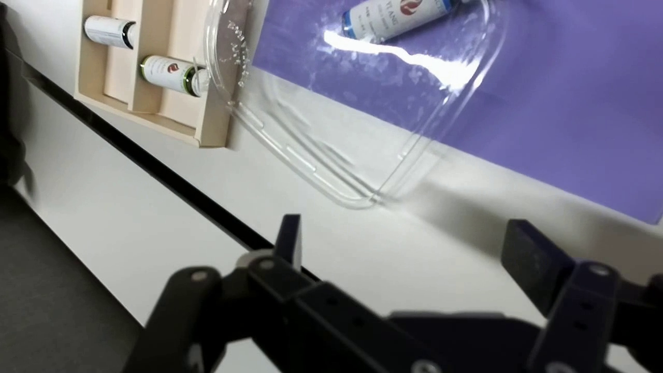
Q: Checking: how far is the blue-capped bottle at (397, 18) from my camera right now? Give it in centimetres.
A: 20.5 cm
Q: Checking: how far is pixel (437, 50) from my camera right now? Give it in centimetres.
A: 21.6 cm
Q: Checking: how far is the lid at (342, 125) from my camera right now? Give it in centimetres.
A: 25.3 cm
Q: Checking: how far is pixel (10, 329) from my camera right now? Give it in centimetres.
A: 37.1 cm
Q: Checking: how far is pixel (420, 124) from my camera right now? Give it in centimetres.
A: 22.6 cm
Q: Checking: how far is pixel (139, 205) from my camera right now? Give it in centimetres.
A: 37.4 cm
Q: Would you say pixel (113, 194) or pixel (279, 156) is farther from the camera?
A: pixel (113, 194)
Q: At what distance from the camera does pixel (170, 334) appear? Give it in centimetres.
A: 8.6 cm
